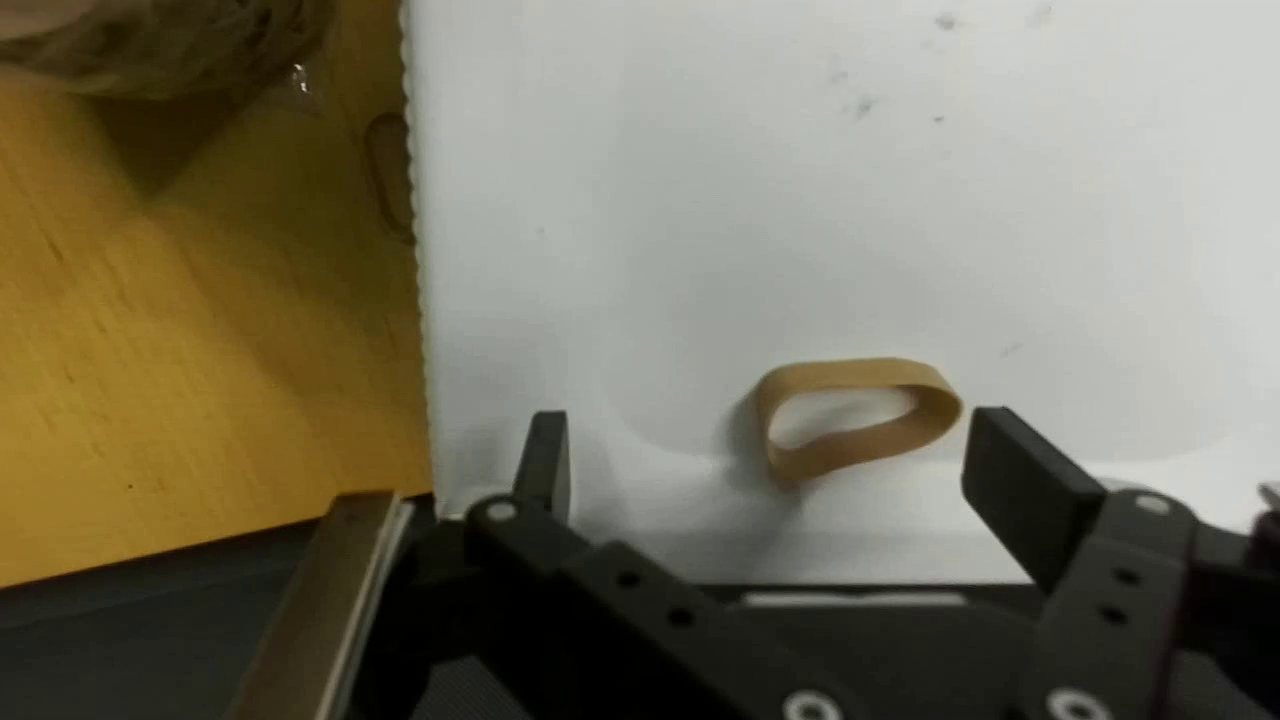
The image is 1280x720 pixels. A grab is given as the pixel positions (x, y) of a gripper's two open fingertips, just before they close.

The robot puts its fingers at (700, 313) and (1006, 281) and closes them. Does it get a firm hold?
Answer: No

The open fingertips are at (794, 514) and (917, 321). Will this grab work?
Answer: No

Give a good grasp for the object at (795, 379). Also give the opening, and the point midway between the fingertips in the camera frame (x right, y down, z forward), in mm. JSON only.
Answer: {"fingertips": [[720, 427], [981, 386]], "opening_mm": 69, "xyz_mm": [56, 12, 191]}

